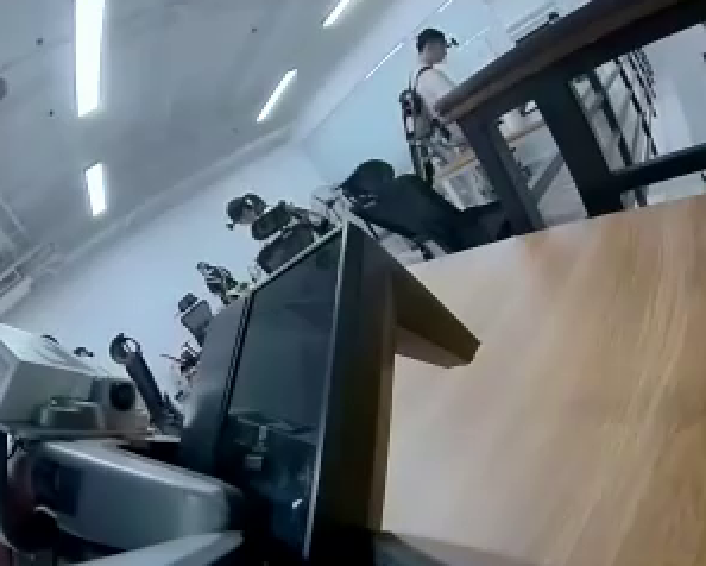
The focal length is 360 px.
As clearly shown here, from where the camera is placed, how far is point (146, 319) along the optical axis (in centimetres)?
428.8

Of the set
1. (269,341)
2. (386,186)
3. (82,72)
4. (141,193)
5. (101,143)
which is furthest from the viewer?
(141,193)

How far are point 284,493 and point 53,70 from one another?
393.1 cm

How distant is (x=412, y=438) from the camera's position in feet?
1.026

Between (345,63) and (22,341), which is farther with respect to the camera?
(345,63)

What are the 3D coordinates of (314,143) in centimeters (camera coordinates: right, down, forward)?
(-58.3, -229.8, 586.5)

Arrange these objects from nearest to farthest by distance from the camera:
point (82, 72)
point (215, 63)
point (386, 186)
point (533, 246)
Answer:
1. point (533, 246)
2. point (386, 186)
3. point (82, 72)
4. point (215, 63)

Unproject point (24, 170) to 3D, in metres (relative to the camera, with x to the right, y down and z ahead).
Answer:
(-3.319, -1.356, 2.864)

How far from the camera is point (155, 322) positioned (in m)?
4.339

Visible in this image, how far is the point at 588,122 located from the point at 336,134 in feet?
18.259

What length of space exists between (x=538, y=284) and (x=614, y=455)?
0.270 m

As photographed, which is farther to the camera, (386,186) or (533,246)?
(386,186)

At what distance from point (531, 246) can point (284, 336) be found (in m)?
0.518

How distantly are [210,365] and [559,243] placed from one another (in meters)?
0.505

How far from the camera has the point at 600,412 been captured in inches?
8.79

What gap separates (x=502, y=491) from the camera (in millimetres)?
212

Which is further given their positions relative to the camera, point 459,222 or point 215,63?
point 215,63

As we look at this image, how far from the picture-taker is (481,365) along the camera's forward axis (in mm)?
357

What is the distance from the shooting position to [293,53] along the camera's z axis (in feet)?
15.910

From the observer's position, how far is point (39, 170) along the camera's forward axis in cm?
304.2

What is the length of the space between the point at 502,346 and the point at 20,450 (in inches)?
15.53

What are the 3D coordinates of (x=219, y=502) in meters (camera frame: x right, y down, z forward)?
(-0.039, 0.065, 0.089)

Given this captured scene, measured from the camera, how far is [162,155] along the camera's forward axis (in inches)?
186.49
